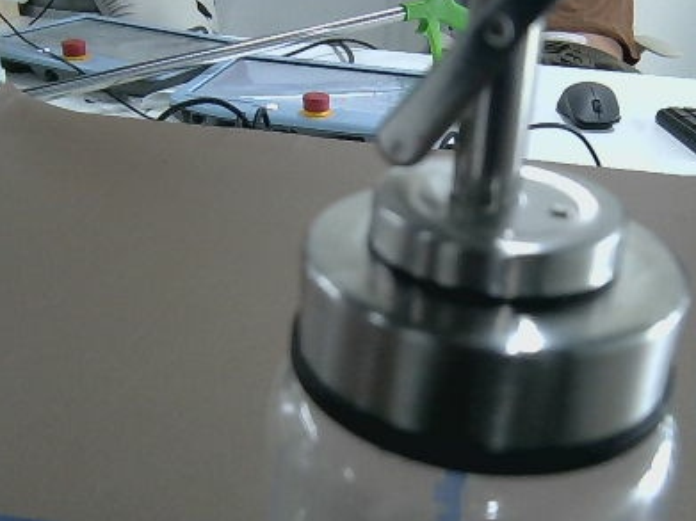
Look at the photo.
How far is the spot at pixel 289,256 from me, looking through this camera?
0.455 m
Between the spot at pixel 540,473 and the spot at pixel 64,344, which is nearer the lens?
The spot at pixel 540,473
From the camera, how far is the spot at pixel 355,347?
0.094 m
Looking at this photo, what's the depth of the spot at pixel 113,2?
1.493 m
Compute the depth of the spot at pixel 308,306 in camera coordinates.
0.102 m
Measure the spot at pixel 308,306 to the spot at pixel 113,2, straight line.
1.522 m
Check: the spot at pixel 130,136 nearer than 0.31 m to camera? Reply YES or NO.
NO
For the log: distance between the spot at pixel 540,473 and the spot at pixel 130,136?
0.555 m
